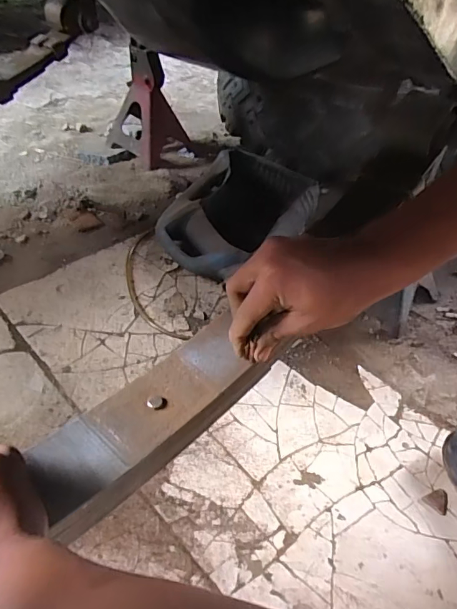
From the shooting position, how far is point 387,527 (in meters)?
0.562

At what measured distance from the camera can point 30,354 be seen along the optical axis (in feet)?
2.319

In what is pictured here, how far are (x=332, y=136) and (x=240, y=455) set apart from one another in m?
0.748

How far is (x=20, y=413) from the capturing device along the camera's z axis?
2.049 ft

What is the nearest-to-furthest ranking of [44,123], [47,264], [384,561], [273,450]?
[384,561]
[273,450]
[47,264]
[44,123]

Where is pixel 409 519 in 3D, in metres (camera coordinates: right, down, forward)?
(0.223, 0.265, 0.573)

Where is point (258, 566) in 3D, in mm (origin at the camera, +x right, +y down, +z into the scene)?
(34, 295, 524)

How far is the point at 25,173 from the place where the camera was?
109.7cm

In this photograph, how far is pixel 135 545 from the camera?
1.720 ft

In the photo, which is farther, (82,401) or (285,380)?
(285,380)

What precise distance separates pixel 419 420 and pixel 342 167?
650 mm

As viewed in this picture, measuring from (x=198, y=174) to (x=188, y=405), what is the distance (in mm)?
829

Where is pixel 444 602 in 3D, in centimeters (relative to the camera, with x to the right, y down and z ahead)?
(23.5, 32.5, 50.7)

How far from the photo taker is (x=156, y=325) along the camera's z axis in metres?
0.775

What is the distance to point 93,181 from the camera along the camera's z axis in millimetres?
1052

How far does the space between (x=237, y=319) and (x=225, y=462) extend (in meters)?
0.298

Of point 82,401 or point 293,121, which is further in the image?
point 293,121

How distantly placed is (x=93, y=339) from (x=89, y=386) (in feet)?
0.299

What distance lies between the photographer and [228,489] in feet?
1.921

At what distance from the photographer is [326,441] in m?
0.651

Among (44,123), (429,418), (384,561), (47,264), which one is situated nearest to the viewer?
(384,561)

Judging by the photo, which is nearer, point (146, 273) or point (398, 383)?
point (398, 383)

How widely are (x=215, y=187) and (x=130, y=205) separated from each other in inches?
7.34
